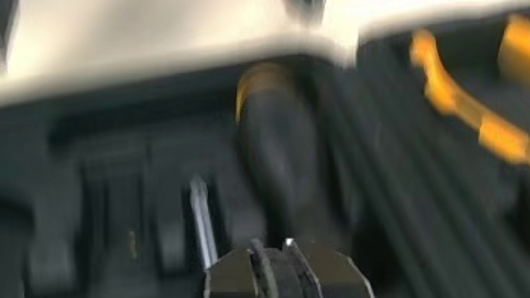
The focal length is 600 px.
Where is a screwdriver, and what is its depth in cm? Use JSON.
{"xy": [283, 142], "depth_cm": 17.6}
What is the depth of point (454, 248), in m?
0.141
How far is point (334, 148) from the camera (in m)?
0.178
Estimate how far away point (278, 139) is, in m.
0.177
